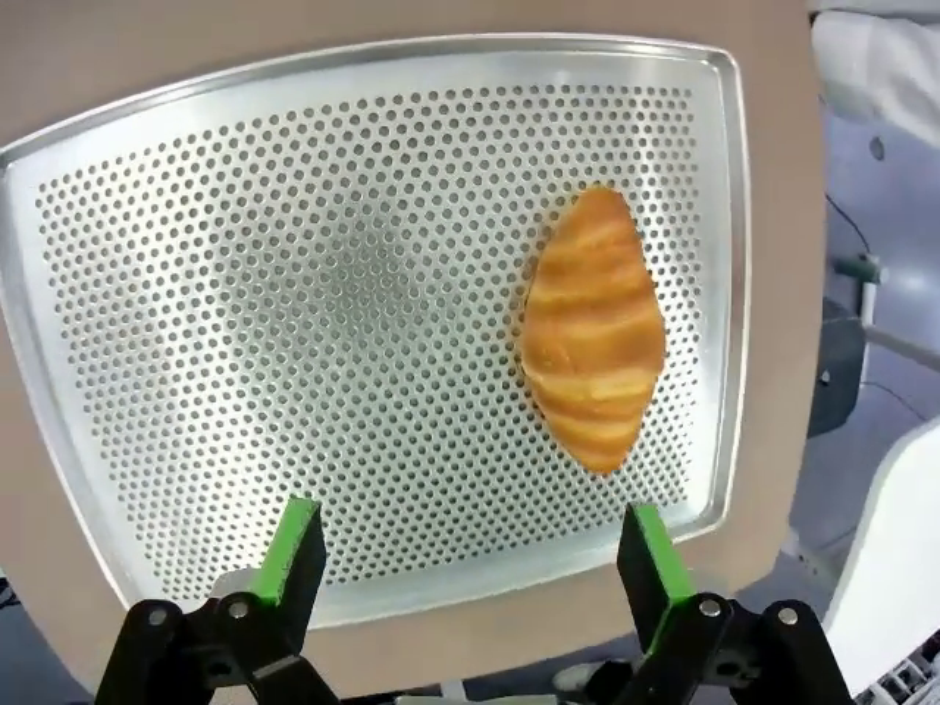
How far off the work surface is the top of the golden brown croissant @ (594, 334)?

5.1cm

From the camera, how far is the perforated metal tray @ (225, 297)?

23.4cm

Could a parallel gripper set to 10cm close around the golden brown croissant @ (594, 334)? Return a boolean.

True

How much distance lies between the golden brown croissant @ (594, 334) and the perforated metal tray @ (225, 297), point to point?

17.2cm

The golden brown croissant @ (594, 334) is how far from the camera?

22.9cm

